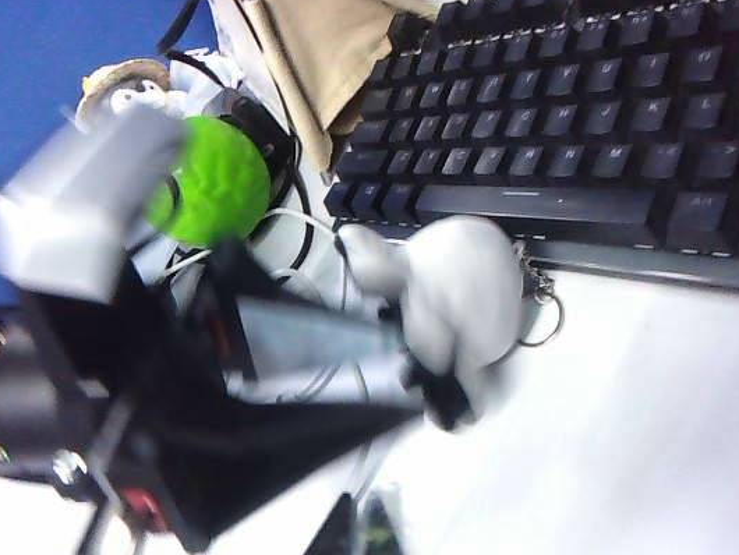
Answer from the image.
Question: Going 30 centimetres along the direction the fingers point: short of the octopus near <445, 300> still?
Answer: No.

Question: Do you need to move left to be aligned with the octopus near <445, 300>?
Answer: No.

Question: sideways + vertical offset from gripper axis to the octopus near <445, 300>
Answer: Right: 1.6 centimetres, then down: 5.5 centimetres.

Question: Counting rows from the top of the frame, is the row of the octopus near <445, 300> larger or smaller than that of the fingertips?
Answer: Smaller.

